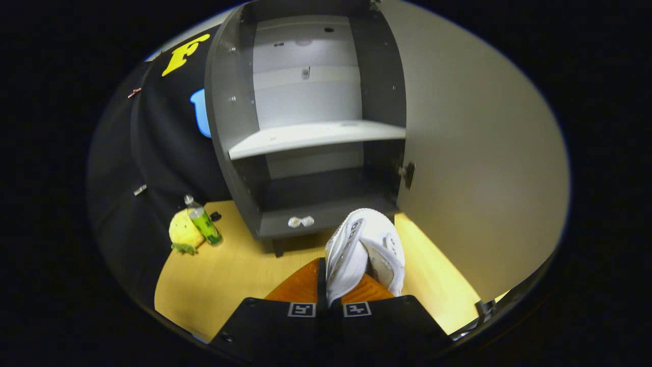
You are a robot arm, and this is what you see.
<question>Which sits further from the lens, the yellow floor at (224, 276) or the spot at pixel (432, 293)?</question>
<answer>The farther one is the yellow floor at (224, 276).</answer>
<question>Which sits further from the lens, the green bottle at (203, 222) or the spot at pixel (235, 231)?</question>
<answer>The farther one is the spot at pixel (235, 231).</answer>
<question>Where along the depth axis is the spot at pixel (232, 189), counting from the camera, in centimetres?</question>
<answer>Its depth is about 27 cm.</answer>
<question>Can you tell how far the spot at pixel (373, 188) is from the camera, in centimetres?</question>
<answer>Depth: 47 cm.</answer>
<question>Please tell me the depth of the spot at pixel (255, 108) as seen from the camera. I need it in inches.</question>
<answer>About 17 in from the camera.</answer>
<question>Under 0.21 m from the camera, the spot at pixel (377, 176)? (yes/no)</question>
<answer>no</answer>
